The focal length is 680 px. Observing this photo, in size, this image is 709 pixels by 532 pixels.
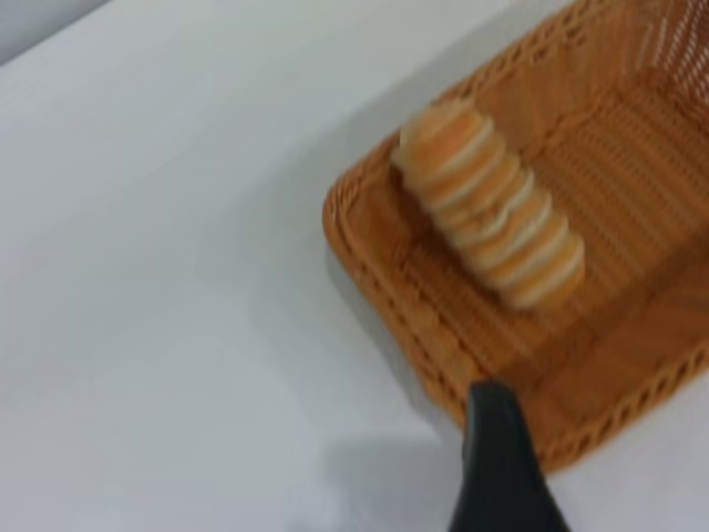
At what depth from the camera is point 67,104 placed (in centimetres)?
48.1

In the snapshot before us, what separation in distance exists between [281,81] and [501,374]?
253 millimetres

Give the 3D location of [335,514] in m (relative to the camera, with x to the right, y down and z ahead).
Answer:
(-0.015, 0.135, 0.382)

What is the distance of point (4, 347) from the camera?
0.42 m

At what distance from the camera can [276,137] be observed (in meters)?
0.47

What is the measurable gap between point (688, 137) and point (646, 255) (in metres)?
0.09

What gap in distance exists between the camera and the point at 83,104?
0.48m

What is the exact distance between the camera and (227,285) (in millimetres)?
430

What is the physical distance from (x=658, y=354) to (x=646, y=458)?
0.233 feet

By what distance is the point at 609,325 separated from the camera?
40.8 cm

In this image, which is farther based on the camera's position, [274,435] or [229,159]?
[229,159]

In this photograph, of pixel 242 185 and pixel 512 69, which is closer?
pixel 512 69

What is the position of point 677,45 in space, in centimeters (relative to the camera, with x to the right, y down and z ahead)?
(20.3, -14.7, 44.2)

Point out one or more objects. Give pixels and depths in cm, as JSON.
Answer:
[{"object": "bread", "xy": [493, 223], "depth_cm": 36.1}, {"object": "basket", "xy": [377, 278], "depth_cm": 36.8}]

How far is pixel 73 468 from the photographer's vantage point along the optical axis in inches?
15.51

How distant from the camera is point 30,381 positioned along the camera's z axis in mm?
411

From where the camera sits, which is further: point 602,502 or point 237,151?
point 237,151

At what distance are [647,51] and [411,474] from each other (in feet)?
1.02
